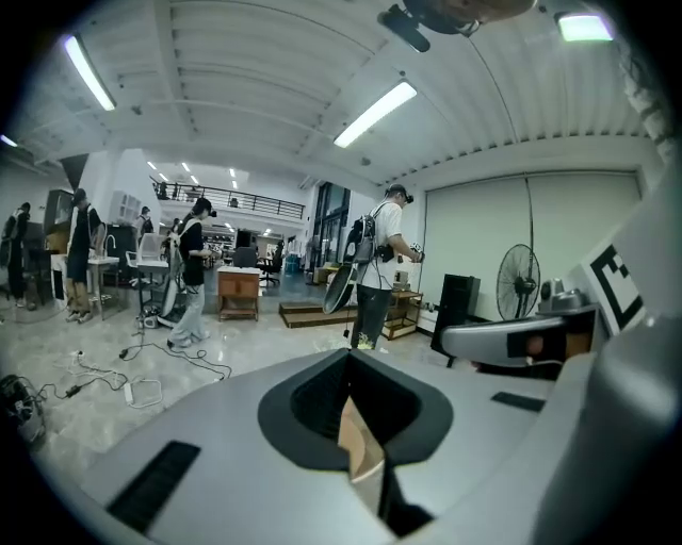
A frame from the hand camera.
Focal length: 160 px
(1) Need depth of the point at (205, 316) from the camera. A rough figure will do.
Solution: Approx. 192cm
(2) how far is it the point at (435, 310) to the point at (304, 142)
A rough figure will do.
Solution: Approx. 350cm
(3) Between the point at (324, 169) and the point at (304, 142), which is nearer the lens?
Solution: The point at (304, 142)
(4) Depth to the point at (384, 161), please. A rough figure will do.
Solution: Approx. 244cm
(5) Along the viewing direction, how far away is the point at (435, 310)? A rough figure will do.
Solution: Approx. 250cm
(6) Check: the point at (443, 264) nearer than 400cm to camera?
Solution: Yep
